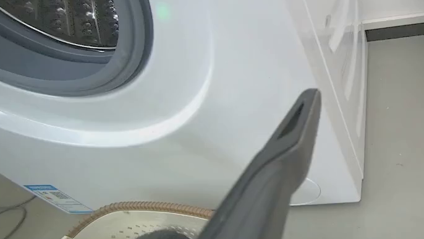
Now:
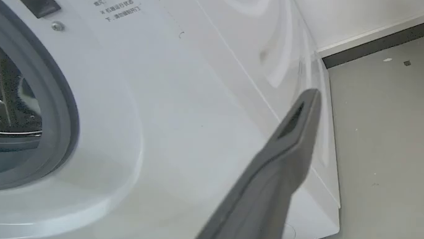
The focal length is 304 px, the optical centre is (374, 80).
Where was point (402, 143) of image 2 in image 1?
out of view
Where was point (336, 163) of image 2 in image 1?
[365, 136]
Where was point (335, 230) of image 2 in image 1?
[357, 198]
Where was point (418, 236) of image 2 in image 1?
out of view
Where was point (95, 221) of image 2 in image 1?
[144, 142]
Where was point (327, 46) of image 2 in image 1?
[373, 20]
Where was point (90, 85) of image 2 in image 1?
[172, 16]
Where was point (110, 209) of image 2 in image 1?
[160, 134]
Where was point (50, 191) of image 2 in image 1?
[108, 106]
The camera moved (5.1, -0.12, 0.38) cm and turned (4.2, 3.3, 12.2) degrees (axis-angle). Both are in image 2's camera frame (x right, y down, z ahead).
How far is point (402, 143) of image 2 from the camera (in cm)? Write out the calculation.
In image 1: out of view, so can't triangulate
Depth ≈ 63.2 cm
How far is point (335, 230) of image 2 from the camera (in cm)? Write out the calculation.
In image 1: (357, 198)
Lens distortion: small
Without the rotation = (357, 198) rotated by (-4.2, -3.3, -12.2) degrees = (367, 227)
Disparity in x = 367 − 335 = 32 px
Pixels from centre = 367 − 374 = -7 px
Depth = (focal length × move right − pixels from centre × move ahead) / disparity = (304 × 5.1 − (-7) × 0.38) / 32 = (1550.4 − (-2.66)) / 32 = 1553.06 / 32 = 48.5 cm
